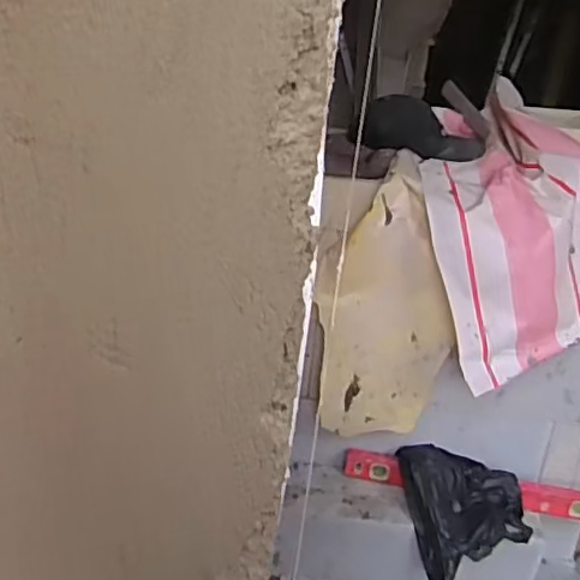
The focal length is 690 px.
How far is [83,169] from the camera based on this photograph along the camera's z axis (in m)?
0.371

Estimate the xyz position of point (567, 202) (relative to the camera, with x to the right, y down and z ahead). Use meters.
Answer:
(0.494, -0.156, 1.209)

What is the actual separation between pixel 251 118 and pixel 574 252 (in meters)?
1.092

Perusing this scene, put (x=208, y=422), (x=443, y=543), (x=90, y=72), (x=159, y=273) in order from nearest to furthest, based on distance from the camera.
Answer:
1. (x=90, y=72)
2. (x=159, y=273)
3. (x=208, y=422)
4. (x=443, y=543)

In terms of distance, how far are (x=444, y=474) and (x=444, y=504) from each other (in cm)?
6.2

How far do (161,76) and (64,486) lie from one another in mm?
297

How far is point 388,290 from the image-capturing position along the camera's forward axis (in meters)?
1.340

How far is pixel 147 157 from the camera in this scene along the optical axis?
367mm

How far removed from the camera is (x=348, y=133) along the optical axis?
1432 millimetres

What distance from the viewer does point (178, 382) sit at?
0.428 meters

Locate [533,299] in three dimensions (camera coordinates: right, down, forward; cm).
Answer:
(45.7, 1.8, 127.9)

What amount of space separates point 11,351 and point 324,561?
1.200 m

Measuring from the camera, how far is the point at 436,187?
1256mm

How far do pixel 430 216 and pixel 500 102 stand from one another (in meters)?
0.341

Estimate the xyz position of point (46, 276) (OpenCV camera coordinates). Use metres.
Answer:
(-0.141, -0.008, 0.401)

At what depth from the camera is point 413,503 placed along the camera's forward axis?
1420 millimetres

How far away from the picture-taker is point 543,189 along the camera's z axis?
123.8cm

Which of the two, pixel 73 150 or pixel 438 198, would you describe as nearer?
pixel 73 150

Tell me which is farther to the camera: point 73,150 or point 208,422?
point 208,422

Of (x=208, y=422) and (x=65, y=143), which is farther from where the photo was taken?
(x=208, y=422)

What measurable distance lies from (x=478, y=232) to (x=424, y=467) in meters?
0.523

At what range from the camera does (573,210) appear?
125.8cm

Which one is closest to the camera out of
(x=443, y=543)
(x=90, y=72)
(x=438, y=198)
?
(x=90, y=72)
